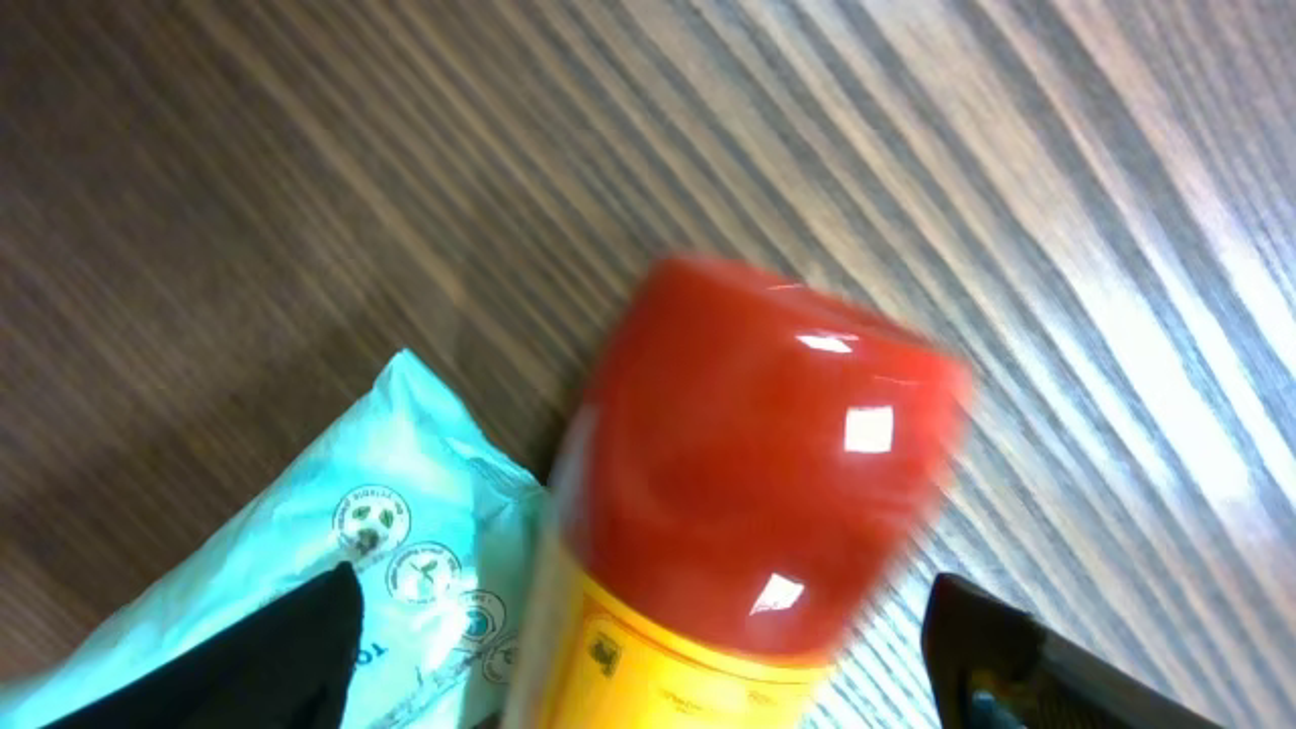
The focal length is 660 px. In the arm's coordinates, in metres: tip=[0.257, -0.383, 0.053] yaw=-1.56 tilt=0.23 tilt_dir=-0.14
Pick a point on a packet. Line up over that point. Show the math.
Packet: pixel (401, 499)
Going straight down, the gripper lands at: (637, 536)
Error right in the image ≈ -0.047 m
Error up in the image ≈ 0.001 m
Image right, in the arm's axes = (cos(yaw), sin(yaw)) = (cos(-1.56), sin(-1.56)) = (0.011, -1.000)
Image up, in the arm's axes = (-sin(yaw), cos(yaw)) = (1.000, 0.011)
Move = error right × image right + error up × image up = -0.047 × (0.011, -1.000) + 0.001 × (1.000, 0.011) = (0.000, 0.047) m
Goal = tip + move = (0.257, -0.383) + (0.000, 0.047) = (0.257, -0.336) m
Distance to move = √(0.000² + 0.047²) = 0.047 m
Lined up to begin with (within 0.02 m)? 0.047 ≥ 0.02, so no
